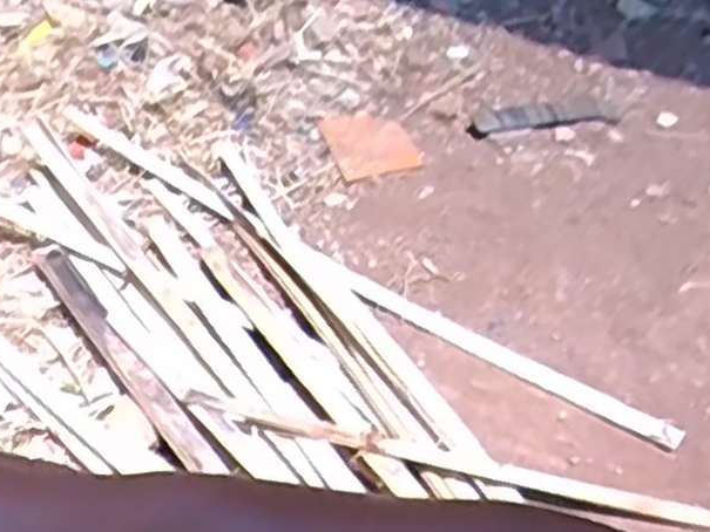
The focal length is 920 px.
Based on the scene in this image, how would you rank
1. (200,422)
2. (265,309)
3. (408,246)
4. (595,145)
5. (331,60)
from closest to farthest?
(200,422) → (265,309) → (408,246) → (595,145) → (331,60)

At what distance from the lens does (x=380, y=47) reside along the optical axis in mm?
1651

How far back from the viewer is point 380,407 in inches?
40.17

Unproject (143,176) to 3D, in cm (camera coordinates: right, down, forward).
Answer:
(-29.9, -12.7, 128.6)

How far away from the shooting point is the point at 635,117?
5.107ft

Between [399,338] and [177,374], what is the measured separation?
272 millimetres

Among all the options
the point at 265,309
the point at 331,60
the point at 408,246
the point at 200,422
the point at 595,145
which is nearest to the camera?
the point at 200,422

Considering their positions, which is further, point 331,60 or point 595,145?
point 331,60

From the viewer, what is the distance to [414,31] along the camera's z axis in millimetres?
1733

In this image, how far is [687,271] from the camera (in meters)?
1.236

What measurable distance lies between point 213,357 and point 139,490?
0.651 meters

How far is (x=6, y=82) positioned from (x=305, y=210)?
1.699 ft

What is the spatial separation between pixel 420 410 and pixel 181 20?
94.2cm

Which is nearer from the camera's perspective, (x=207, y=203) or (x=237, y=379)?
(x=237, y=379)

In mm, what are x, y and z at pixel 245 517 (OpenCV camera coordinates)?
(-43, 100, 363)

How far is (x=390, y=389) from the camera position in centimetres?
103.3

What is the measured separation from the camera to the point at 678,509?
942 mm

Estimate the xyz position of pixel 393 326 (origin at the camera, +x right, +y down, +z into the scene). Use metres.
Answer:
(0.047, 0.073, 1.114)

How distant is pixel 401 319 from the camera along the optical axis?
1131mm

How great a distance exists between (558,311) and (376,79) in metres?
0.598

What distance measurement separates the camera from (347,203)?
1331 mm

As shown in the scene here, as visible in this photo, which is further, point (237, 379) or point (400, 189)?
point (400, 189)

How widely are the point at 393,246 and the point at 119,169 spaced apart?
41.0cm
